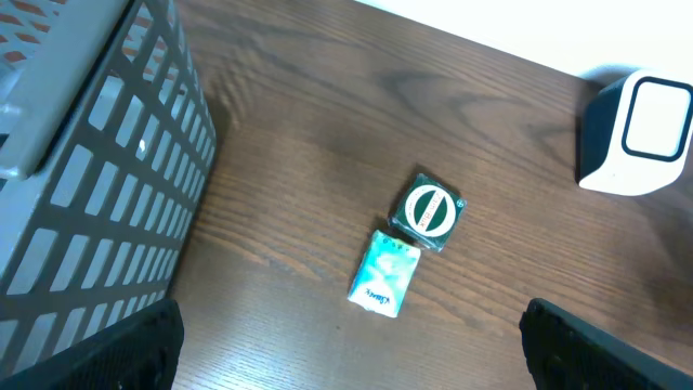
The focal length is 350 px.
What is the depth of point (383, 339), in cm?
36.8
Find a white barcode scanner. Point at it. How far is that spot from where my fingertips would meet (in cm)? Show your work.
Where the fingertips would meet: pixel (345, 319), depth ≈ 9.5 cm
White barcode scanner: pixel (636, 118), depth ≈ 37.0 cm
Forward = object depth - fingertip depth = 37.0 - 9.5 = 27.5 cm
Right of the fingertips ≈ 30.7 cm
Down from the fingertips ≈ -11.5 cm
Straight-line distance = √(forward² + right² + down²) = √(27.5² + 30.7² + (-11.5)²) = 42.8 cm
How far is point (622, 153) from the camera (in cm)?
37.3
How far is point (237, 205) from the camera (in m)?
0.384
